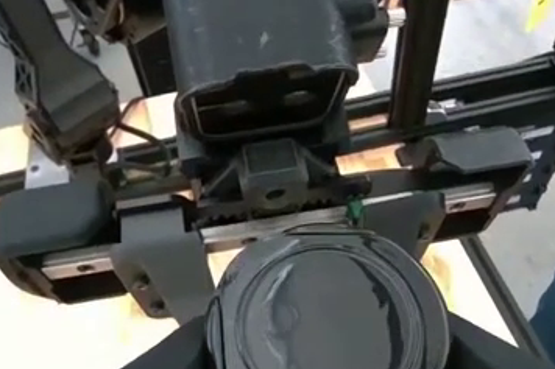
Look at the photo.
* **the glossy black round jar lid at [326, 318] z distance from camera:** 3 in.
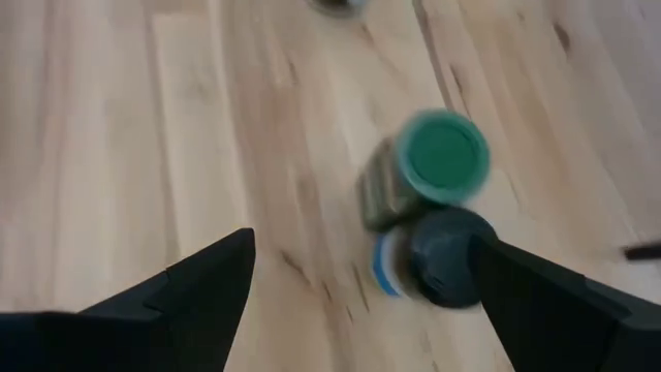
* **the lid at [441, 144] z distance from camera:** 6 in.
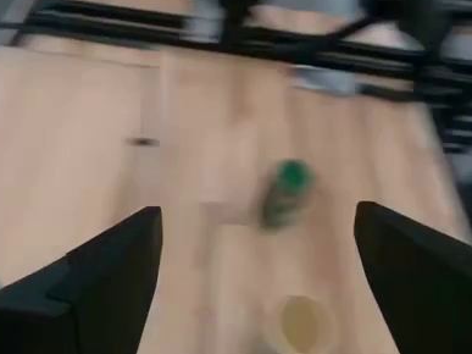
* **the green-lidded jar at [289, 187] z distance from camera:** 18 in.
